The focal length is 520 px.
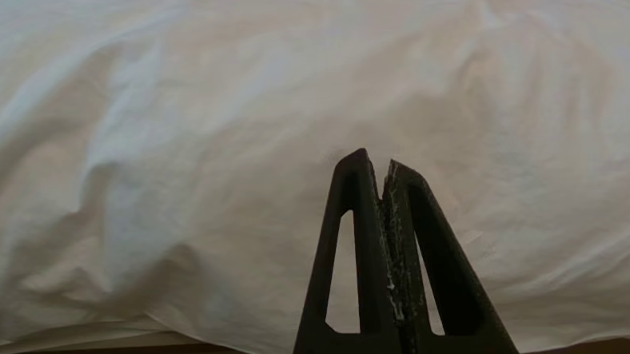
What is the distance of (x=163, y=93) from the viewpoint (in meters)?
0.38

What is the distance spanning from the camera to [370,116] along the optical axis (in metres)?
0.37

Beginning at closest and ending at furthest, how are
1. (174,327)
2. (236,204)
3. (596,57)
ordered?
(236,204) → (596,57) → (174,327)

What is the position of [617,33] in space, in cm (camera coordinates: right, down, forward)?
(25.1, -11.9, 42.0)

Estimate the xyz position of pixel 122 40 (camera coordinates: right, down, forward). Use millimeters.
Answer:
(-143, -102, 403)

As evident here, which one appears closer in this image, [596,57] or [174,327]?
[596,57]

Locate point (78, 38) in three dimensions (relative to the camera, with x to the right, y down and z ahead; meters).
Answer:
(-0.181, -0.106, 0.415)

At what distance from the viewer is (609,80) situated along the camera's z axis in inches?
15.49

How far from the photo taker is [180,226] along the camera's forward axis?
37.4 cm

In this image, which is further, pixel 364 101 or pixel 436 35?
pixel 436 35

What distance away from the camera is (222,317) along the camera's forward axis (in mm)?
420

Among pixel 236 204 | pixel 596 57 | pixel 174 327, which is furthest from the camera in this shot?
pixel 174 327

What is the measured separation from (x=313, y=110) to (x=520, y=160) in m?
0.16

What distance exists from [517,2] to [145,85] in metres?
0.32

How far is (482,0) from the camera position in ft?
1.46

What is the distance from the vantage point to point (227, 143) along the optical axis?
367 millimetres

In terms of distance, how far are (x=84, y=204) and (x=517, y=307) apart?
34.6 centimetres

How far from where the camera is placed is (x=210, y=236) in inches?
14.75

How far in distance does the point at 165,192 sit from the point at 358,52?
0.573ft

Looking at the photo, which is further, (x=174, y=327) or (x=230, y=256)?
(x=174, y=327)

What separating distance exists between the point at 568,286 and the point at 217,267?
0.27 meters

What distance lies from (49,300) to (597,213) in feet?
1.44

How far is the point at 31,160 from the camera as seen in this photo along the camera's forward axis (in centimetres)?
39.2
